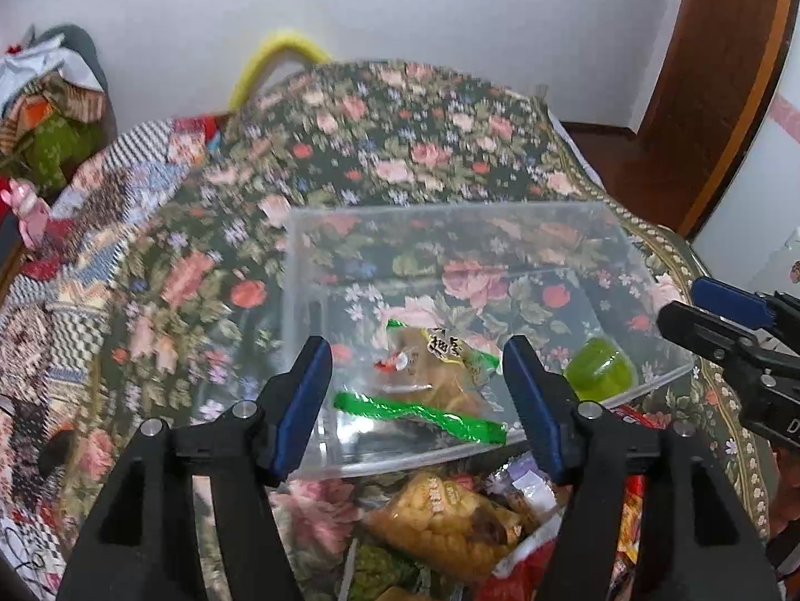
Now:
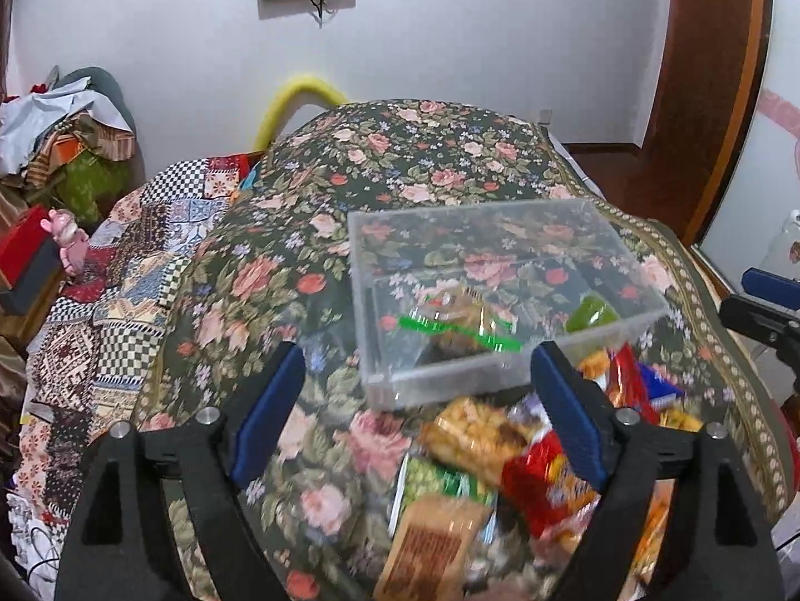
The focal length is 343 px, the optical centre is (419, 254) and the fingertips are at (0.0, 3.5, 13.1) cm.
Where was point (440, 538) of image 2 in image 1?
out of view
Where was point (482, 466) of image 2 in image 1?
[446, 563]
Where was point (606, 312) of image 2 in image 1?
[618, 361]
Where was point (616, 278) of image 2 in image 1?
[625, 302]
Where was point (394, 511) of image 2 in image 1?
[342, 593]
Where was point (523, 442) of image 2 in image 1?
[502, 537]
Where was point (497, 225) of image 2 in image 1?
[485, 220]
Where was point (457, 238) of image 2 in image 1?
[436, 234]
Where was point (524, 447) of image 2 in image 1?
[501, 547]
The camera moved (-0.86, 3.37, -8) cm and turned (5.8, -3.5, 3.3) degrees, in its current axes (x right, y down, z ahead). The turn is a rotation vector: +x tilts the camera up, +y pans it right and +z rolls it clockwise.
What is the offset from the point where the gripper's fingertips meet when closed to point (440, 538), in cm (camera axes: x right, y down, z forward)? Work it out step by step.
Same point in image 1: out of view, so can't triangulate
Estimated depth ≈ 12.2 cm
Right of the camera ≈ 1.0 cm
Down from the camera ≈ 13.6 cm
Offset = (right, down, depth) - fingertips = (1.0, 13.6, 12.2) - (0.0, 3.5, 13.1) = (1.0, 10.1, -0.9) cm
Between the fingers? no
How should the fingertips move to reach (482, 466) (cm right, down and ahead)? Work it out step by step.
Same point in image 1: (446, 563)
Lens distortion: too large to triangulate
Estimated depth ≈ 18.2 cm
Right of the camera ≈ 3.9 cm
Down from the camera ≈ 13.2 cm
Offset = (right, down, depth) - fingertips = (3.9, 13.2, 18.2) - (0.0, 3.5, 13.1) = (3.9, 9.7, 5.1) cm
Between the fingers? no
